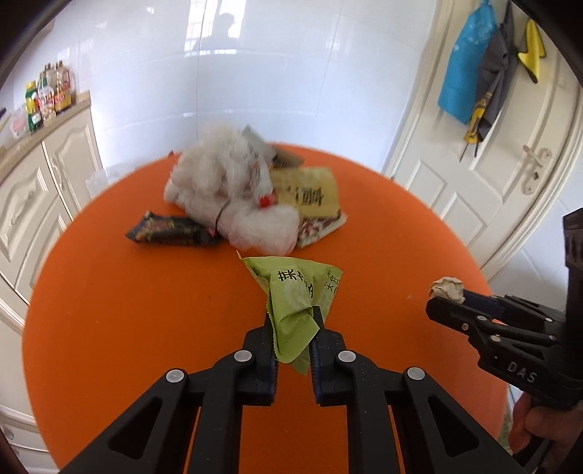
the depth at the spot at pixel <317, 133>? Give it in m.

That's 1.021 m.

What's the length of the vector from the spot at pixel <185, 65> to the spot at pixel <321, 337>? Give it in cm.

Around 100.1 cm.

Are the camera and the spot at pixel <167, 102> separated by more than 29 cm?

yes

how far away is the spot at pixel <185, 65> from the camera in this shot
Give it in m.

It's about 0.614 m away.

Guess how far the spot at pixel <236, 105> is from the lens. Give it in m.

0.824 m from the camera.

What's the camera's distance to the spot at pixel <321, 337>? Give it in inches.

The depth is 3.5 in.

